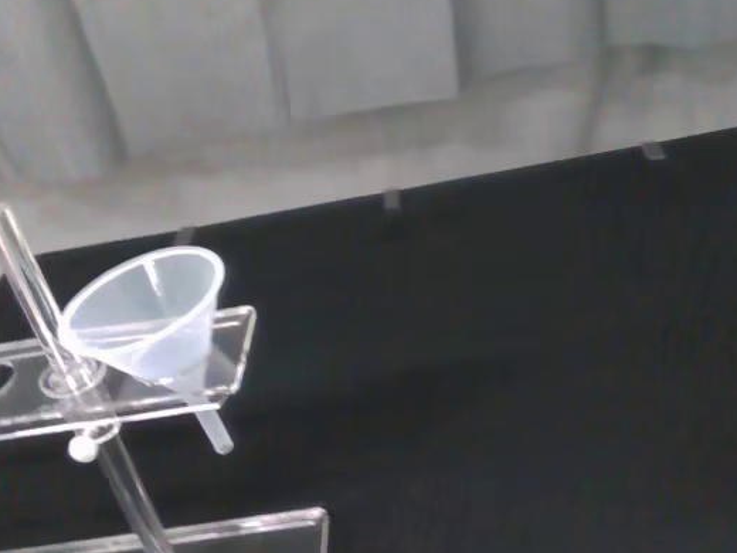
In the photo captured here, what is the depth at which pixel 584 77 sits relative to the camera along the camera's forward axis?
129.3cm

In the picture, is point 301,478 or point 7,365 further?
point 301,478

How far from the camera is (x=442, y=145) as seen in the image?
4.396 ft

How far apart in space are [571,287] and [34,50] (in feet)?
2.487

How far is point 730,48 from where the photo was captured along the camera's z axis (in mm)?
1285

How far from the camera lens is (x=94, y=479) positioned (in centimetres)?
68.6

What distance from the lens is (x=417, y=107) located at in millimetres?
1298

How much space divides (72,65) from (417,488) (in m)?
0.805

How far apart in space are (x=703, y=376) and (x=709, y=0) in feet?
2.393

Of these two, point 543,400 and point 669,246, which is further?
point 669,246

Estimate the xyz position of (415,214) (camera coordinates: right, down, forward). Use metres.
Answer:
(0.052, -0.068, 0.948)

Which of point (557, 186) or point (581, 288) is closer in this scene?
point (581, 288)

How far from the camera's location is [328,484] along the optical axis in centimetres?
63.1

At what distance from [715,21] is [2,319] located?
99.1 centimetres

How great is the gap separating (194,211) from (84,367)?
907 mm

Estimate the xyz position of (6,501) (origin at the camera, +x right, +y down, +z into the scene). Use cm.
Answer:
(-28.2, 17.6, 68.8)

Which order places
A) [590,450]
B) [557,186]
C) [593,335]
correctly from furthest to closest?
[557,186] → [593,335] → [590,450]

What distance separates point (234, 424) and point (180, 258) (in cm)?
26.4

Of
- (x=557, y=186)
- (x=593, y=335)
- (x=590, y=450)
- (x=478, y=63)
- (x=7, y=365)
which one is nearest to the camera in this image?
(x=7, y=365)

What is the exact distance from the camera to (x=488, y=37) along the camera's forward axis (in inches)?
47.29

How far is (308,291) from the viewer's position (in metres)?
0.859

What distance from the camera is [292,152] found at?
132.0 cm

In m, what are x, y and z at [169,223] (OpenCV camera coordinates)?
(-0.313, -0.084, 1.371)
